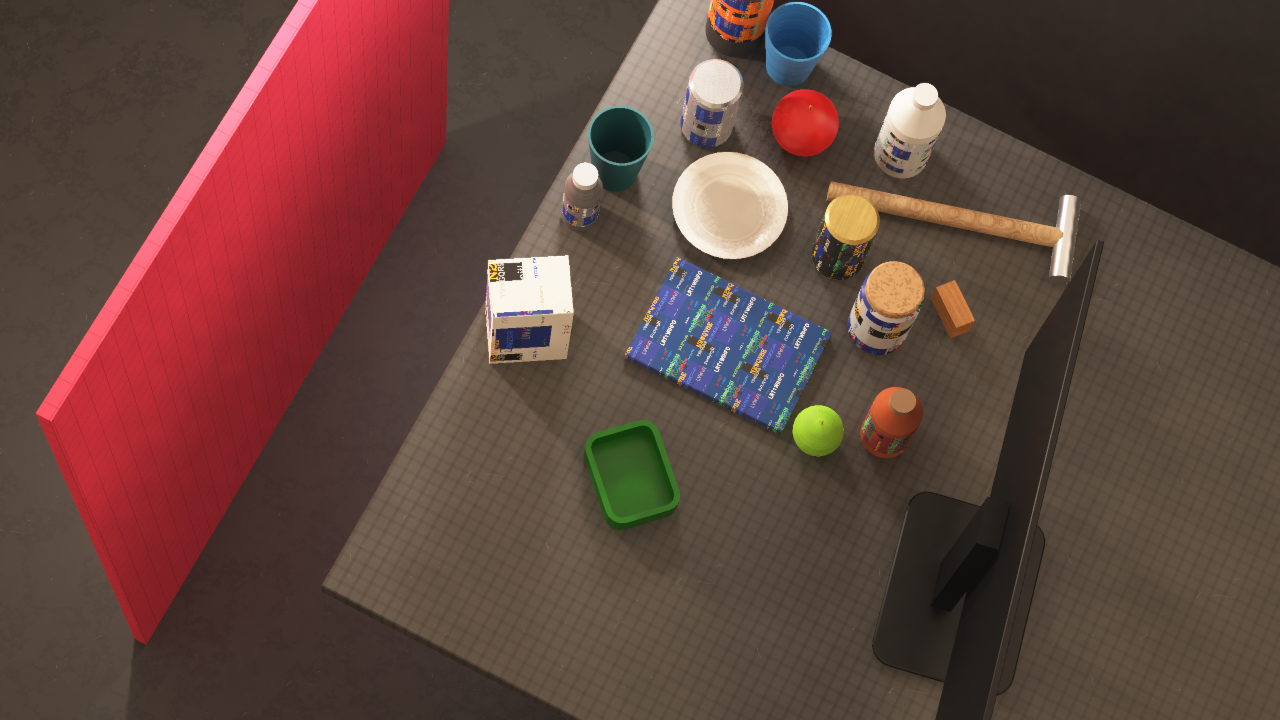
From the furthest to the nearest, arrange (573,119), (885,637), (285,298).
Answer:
1. (573,119)
2. (285,298)
3. (885,637)

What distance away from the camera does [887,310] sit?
301.7cm

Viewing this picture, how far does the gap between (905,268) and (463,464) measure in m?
0.571

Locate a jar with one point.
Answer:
[886,308]

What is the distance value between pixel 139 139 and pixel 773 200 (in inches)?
53.43

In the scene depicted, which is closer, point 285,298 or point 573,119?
point 285,298

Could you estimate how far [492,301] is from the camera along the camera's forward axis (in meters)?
2.960

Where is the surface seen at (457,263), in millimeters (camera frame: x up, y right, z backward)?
(153, -290, -4100)

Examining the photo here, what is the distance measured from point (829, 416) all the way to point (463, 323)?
1.137 meters

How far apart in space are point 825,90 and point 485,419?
616 millimetres

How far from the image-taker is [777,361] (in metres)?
3.116

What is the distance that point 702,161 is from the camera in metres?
3.195

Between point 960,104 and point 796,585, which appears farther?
point 960,104

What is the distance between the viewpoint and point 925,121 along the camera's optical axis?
3.102 m

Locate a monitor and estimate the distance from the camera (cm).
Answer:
(985, 566), 284.0 cm

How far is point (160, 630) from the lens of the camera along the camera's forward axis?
12.668 feet

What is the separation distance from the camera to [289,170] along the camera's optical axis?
3.323 m

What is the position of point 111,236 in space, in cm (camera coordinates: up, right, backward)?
(19.5, -83.4, -406.9)

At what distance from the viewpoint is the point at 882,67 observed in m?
3.762
